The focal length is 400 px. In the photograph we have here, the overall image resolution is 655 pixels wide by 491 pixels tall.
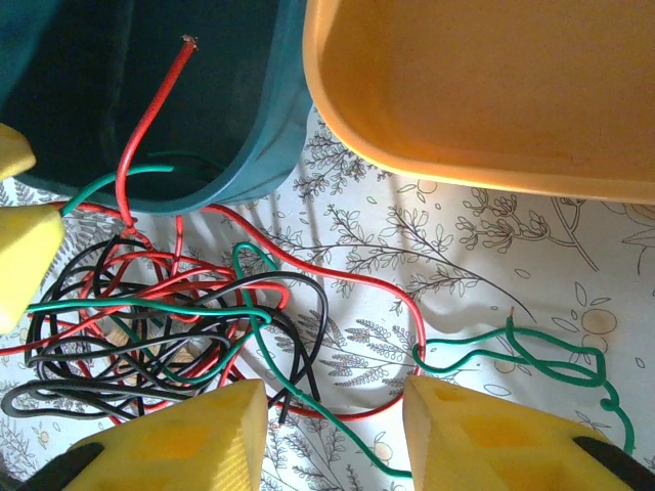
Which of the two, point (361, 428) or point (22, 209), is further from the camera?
point (361, 428)

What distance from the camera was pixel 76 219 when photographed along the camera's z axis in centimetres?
26.5

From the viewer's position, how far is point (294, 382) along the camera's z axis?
204 mm

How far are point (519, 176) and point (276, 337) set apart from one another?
0.483 feet

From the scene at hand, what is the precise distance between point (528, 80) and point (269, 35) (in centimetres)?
13.4

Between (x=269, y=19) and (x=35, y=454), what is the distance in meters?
0.323

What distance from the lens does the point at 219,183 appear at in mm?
151

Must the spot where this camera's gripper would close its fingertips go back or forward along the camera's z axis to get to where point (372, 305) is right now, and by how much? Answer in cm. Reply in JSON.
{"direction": "forward", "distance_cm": 10.6}

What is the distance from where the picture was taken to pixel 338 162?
0.205m

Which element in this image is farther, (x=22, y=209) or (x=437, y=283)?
(x=437, y=283)

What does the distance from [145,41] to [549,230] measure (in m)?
0.251

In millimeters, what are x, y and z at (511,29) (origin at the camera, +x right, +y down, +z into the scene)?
(81, -96, 176)

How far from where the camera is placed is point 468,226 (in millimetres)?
185

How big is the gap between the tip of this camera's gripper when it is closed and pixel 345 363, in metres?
0.113

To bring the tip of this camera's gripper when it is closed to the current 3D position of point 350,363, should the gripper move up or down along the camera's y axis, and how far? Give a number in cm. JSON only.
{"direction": "down", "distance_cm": 2.4}

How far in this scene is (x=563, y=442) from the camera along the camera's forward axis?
61 millimetres

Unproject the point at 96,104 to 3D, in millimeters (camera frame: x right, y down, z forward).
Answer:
(-144, -87, 244)

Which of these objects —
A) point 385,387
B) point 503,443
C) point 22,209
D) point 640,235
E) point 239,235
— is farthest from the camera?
point 239,235

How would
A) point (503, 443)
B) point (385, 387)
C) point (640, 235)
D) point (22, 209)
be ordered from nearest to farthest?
point (503, 443)
point (22, 209)
point (640, 235)
point (385, 387)

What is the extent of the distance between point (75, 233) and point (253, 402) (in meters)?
0.245

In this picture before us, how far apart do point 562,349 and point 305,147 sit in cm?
15.4

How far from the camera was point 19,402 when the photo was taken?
27.9 centimetres

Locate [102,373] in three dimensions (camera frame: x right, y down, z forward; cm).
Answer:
(-13.3, 7.5, 23.1)

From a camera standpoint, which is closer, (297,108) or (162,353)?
(297,108)

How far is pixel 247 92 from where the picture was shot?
22.0cm

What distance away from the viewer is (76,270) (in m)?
0.244

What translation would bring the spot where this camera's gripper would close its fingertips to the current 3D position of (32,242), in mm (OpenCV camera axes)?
(-95, -36, 30)
